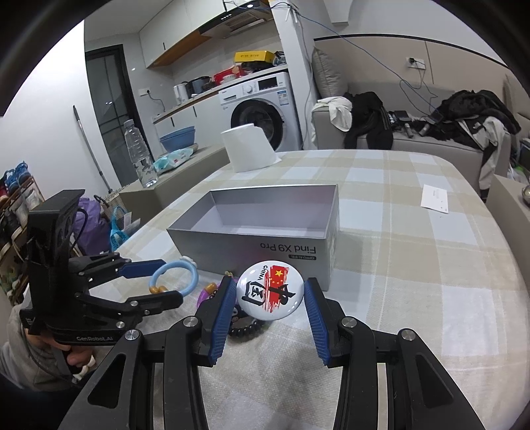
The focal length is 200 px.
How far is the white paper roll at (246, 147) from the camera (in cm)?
53.6
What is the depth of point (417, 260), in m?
0.178
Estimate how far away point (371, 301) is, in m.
0.159
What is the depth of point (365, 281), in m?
0.179
